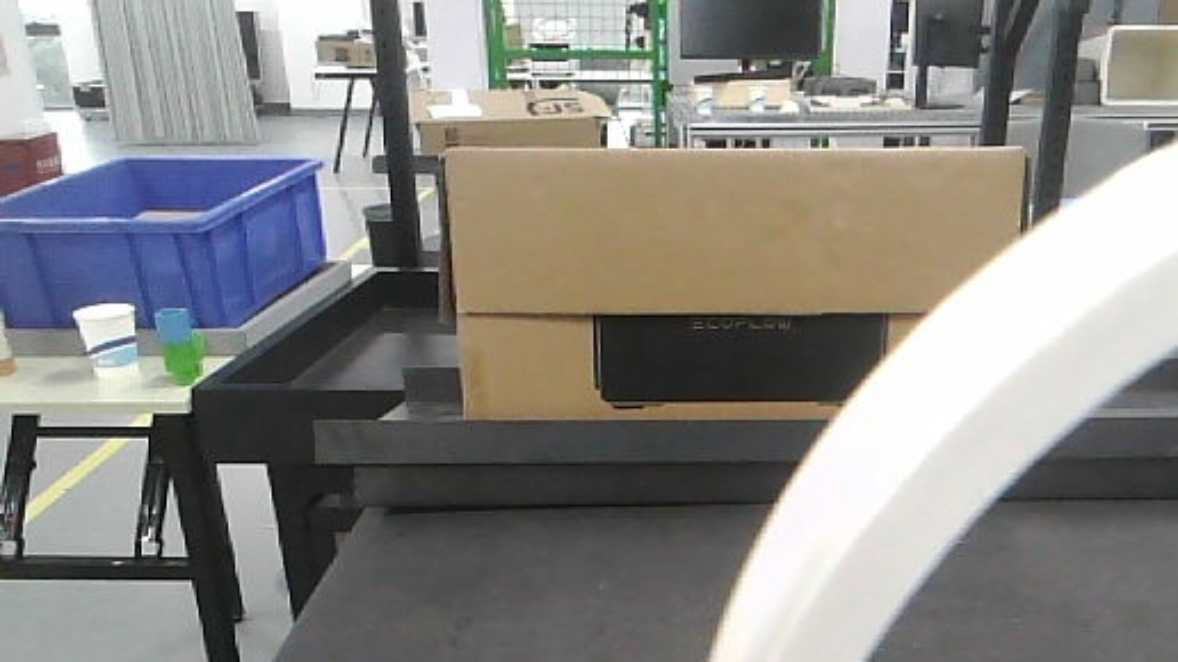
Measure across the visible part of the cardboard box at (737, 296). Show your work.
Real size: about 20.6 cm
Edges: (737, 151), (737, 416)
Size in pixels = 416 - 151 = 265 px
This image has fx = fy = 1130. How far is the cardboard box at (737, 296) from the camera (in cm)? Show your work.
Distance from the camera = focal length * real size / size in pixels = 1130 * 20.6 / 265 = 87.8 cm
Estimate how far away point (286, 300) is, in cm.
149.2
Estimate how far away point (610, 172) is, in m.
0.86
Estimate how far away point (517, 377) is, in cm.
89.8
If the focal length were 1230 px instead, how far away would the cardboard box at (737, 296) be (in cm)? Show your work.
Distance from the camera = focal length * real size / size in pixels = 1230 * 20.6 / 265 = 95.6 cm
